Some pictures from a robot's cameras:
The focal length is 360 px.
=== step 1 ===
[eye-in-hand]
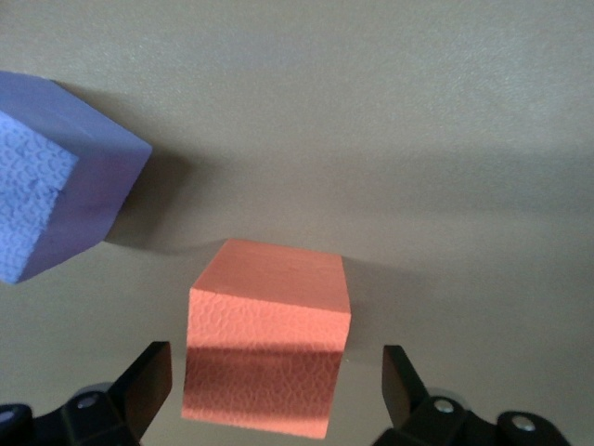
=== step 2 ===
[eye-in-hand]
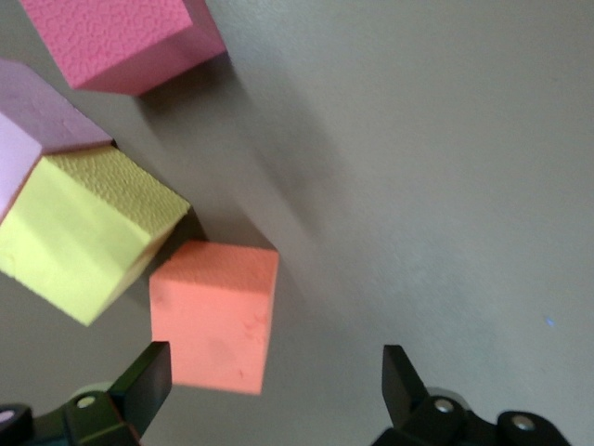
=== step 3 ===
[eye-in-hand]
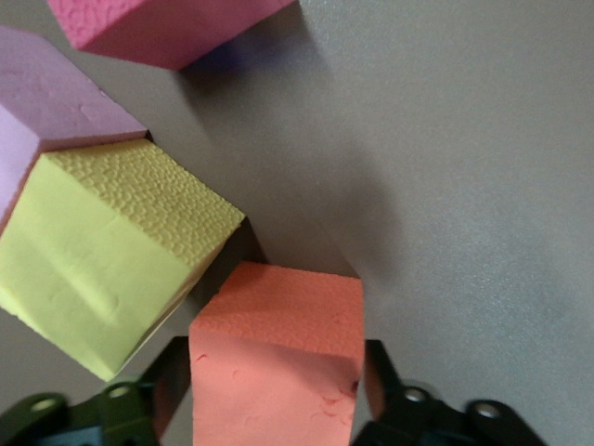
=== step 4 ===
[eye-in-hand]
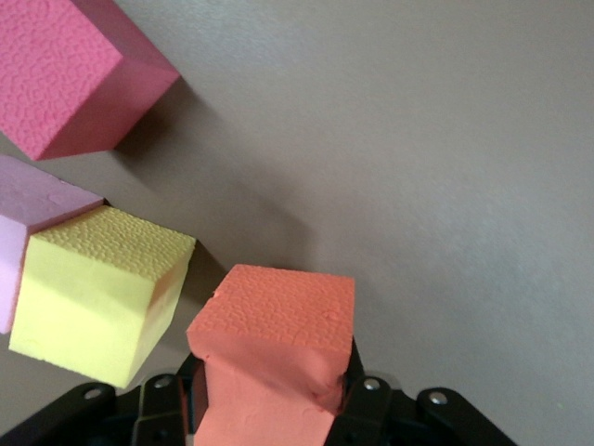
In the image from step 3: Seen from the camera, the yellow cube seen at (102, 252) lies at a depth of 5 in.
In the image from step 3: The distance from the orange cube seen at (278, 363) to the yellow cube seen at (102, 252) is 3 in.
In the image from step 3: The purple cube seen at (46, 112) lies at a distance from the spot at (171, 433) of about 8 in.
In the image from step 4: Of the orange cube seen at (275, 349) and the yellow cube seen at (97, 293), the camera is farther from the yellow cube.
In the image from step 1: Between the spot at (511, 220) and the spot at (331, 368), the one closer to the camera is the spot at (331, 368).
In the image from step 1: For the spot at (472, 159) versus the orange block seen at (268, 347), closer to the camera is the orange block seen at (268, 347).
